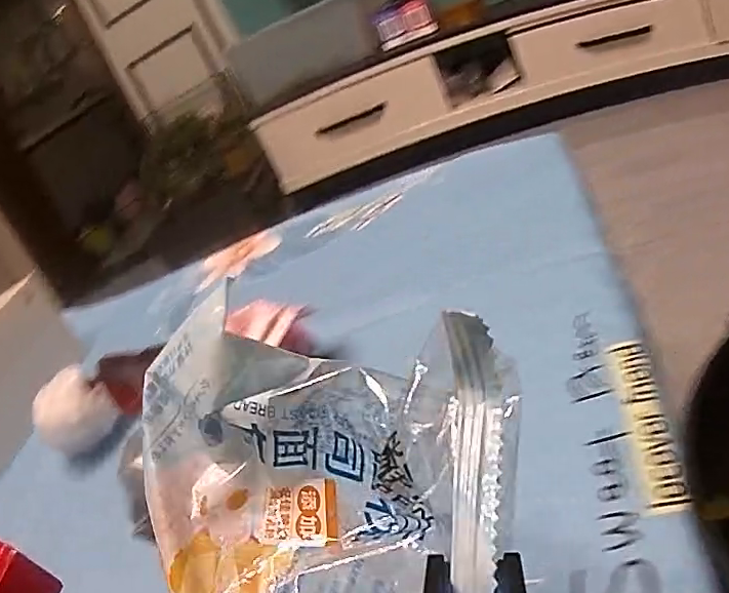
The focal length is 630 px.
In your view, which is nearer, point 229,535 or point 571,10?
point 229,535

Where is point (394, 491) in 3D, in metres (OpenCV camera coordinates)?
(0.006, 0.043, 0.134)

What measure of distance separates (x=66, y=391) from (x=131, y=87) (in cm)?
217.3

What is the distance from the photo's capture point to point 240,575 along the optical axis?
5.63 inches

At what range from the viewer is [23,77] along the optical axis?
303.7 centimetres

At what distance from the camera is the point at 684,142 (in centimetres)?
143.6

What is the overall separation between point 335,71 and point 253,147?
0.392m

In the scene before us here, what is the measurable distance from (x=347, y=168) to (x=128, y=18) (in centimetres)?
110.1

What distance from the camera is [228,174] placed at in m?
2.194

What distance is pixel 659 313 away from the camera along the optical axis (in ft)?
3.111

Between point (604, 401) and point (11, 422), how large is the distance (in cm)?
59.0

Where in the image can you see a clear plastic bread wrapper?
(293,487)

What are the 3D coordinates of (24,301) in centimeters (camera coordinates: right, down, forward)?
(-38.7, -1.2, 64.2)

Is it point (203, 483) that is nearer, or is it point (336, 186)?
point (203, 483)

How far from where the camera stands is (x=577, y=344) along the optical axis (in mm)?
316

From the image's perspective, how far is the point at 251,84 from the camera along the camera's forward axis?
2.038 m

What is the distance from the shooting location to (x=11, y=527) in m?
0.460

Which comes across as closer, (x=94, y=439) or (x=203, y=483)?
(x=203, y=483)
